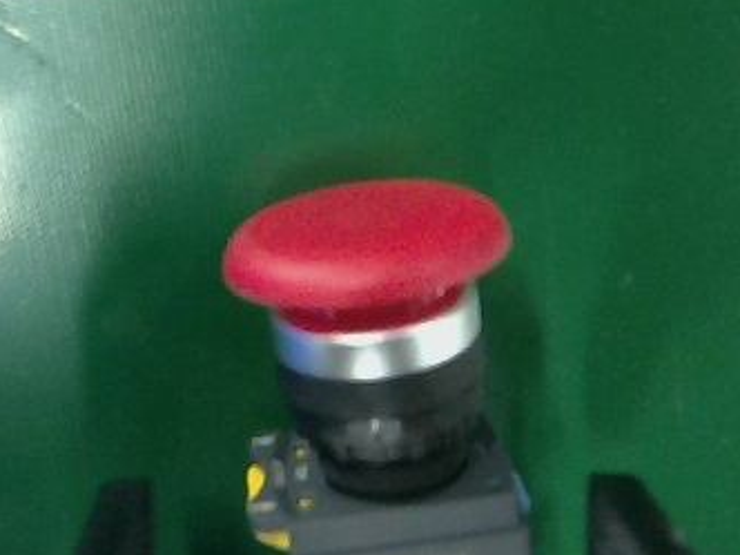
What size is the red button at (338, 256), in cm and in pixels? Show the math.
Actual size ~ 4.1 cm
Edge pixels: (223, 266), (510, 243)
Size in the image = sqrt((510 - 223)**2 + (266 - 243)**2) = 288 px
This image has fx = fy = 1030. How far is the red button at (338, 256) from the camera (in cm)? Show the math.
Distance from the camera = focal length * actual size / size in the image = 1030 * 4.1 / 288 = 14.7 cm
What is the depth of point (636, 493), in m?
0.143
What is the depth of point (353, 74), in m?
0.156
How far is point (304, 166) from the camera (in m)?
0.158
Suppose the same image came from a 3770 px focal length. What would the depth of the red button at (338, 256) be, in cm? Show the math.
Distance from the camera = focal length * actual size / size in the image = 3770 * 4.1 / 288 = 53.7 cm
